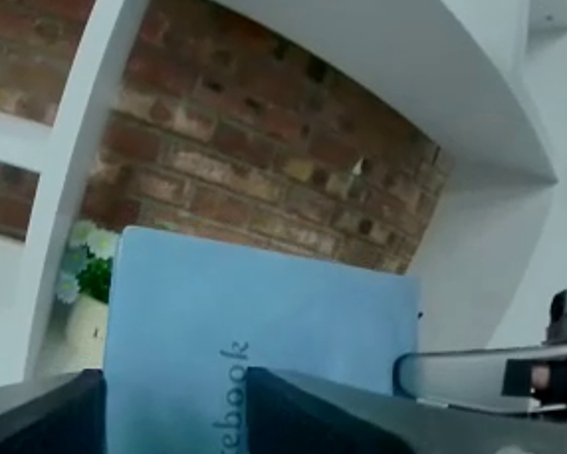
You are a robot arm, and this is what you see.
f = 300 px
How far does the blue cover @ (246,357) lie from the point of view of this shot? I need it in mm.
104 mm.

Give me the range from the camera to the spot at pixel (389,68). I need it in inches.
16.4 in.

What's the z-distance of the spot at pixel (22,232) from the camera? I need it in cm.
35.4 cm.

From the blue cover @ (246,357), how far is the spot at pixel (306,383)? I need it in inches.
1.0 in.

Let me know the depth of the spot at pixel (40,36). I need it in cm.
28.8 cm.

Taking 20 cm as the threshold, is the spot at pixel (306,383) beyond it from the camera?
Nope.

